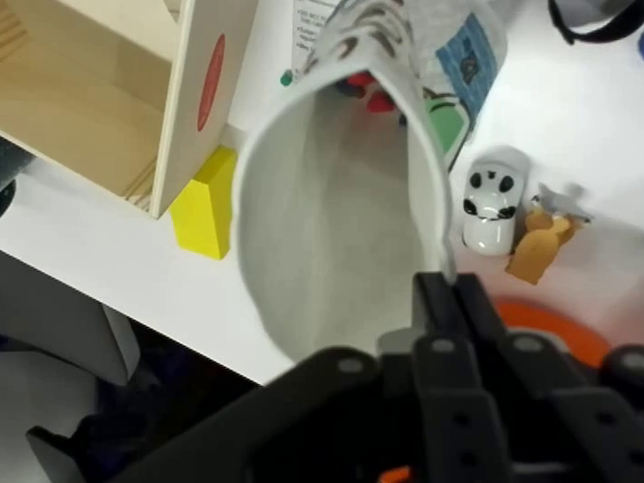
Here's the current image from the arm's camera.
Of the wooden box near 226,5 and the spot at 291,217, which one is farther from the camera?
The wooden box near 226,5.
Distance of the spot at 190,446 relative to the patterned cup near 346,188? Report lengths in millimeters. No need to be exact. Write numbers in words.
One hundred eleven millimetres.
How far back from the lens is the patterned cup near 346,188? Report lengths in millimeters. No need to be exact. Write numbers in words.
One hundred ninety-six millimetres.
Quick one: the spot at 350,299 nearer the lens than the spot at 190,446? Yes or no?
No.
